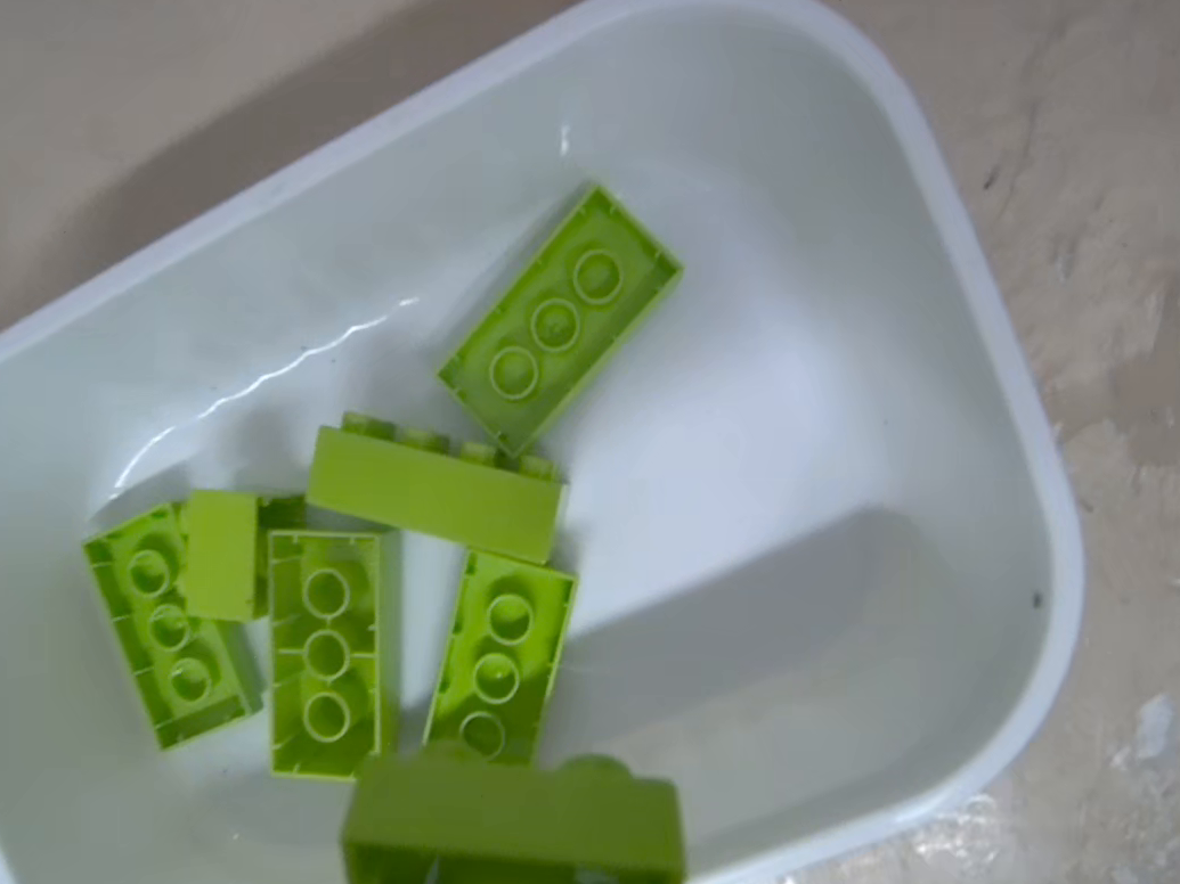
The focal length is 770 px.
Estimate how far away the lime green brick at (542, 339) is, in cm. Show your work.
Physical size ≈ 6.4 cm
Opposite edges: (474, 417), (642, 226)
Size in pixels = √((642 − 474)² + (417 − 226)²) = 254 px
Depth = focal length × physical size ÷ size in pixels = 770 × 6.4 ÷ 254 = 19.4 cm
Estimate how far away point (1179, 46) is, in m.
0.191
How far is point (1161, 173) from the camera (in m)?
0.194
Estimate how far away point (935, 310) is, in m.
0.155
